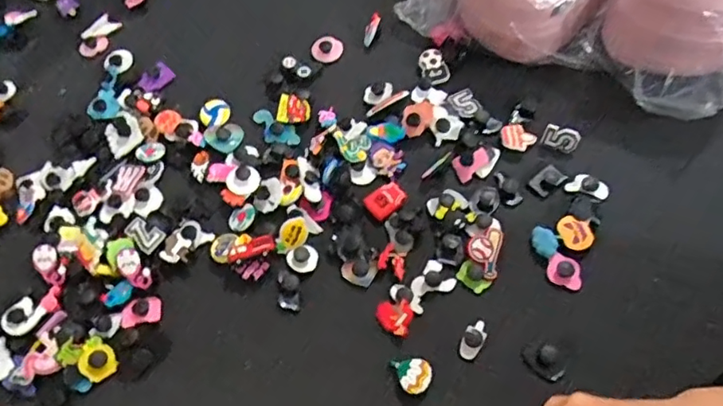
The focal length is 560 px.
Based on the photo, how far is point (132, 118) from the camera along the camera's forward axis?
456 millimetres

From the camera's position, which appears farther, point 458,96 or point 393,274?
point 458,96

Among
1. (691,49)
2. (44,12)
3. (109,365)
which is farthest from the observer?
(44,12)

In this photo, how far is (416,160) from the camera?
1.416ft

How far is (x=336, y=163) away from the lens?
0.419 metres

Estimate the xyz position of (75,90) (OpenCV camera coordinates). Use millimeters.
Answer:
(-248, -98, 487)

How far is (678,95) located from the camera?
40.7cm

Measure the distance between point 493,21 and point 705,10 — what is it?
0.474 ft

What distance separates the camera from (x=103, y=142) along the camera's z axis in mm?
451

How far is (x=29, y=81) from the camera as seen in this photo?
492 millimetres

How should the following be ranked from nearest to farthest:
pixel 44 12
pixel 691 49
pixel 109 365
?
1. pixel 109 365
2. pixel 691 49
3. pixel 44 12

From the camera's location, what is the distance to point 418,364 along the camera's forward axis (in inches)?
14.06

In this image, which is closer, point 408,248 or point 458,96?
point 408,248

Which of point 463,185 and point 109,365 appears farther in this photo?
point 463,185

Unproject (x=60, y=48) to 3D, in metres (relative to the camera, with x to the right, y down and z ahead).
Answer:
(-0.273, -0.140, 0.508)

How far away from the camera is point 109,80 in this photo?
19.08 inches

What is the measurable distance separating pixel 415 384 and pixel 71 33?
0.434 m

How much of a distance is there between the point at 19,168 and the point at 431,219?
32.8cm

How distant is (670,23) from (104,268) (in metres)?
0.435

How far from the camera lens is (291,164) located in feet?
1.411

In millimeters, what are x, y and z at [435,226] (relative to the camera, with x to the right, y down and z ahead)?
(53, 17, 404)

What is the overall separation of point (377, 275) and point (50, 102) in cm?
32.4

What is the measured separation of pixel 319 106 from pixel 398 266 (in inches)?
6.06
